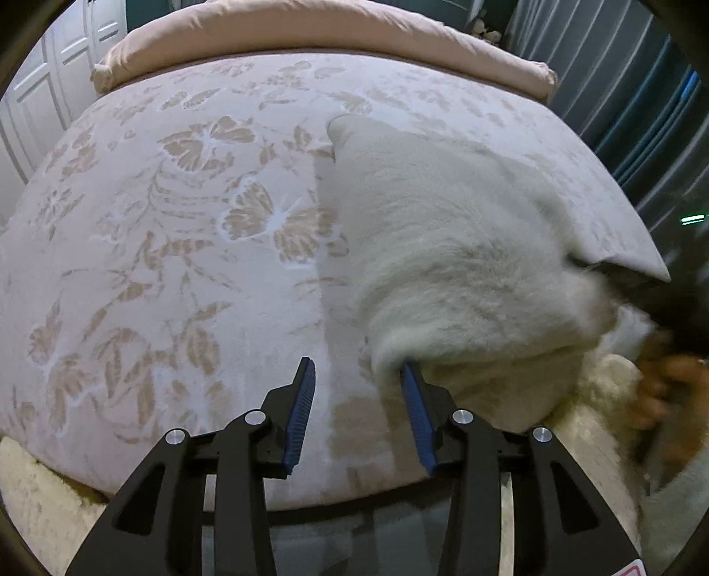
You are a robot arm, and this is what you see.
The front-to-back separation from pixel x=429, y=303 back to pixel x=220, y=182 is 111 millimetres.
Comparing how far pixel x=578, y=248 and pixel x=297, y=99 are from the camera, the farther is pixel x=297, y=99.
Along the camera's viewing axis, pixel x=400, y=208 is 150 millimetres out.
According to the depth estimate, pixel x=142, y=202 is 206 millimetres from the camera.
